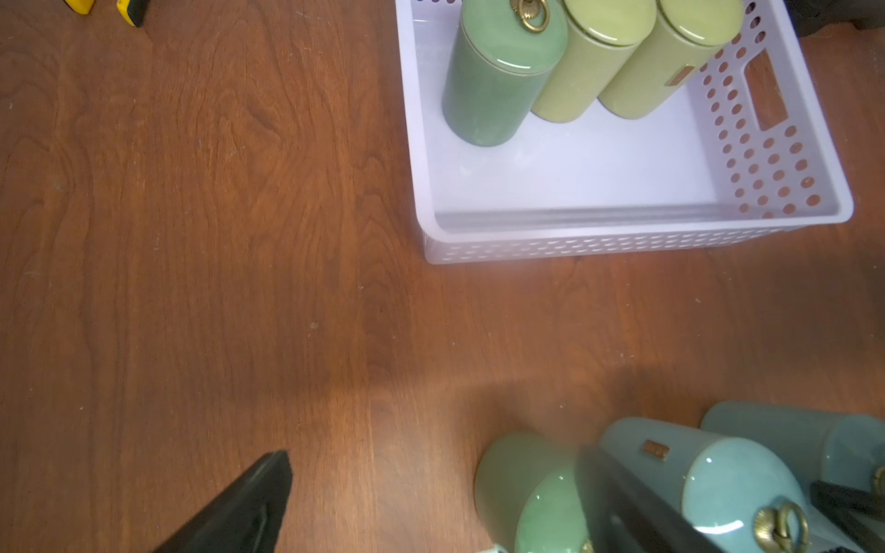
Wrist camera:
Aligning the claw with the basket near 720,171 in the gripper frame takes 0.30 m right and 0.04 m up.
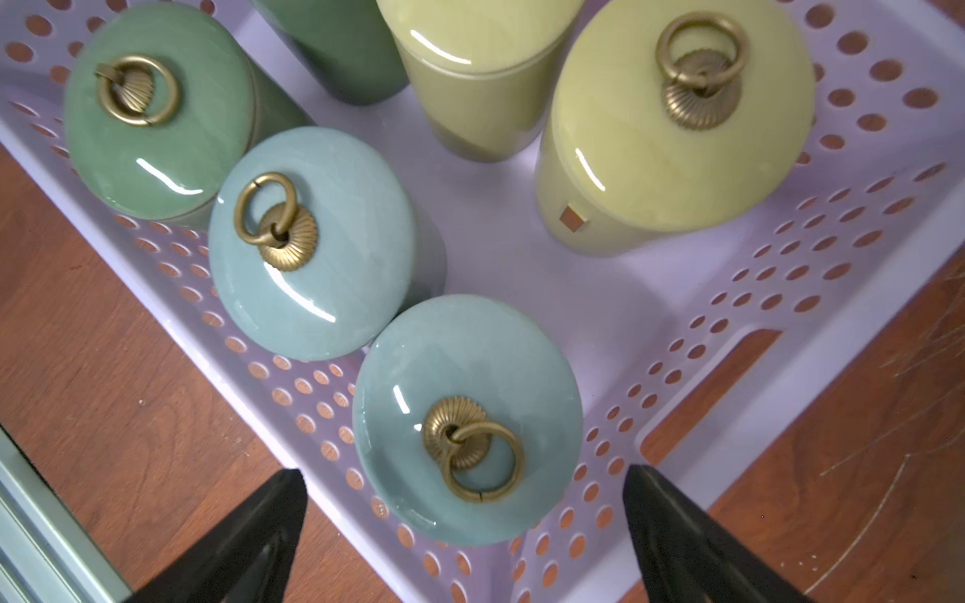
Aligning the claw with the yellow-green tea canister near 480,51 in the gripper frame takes 0.00 m right and 0.11 m up.
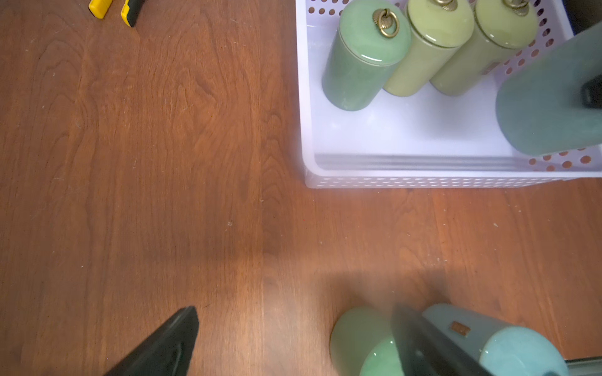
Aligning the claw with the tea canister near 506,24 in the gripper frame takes 0.24 m right and 0.14 m up.
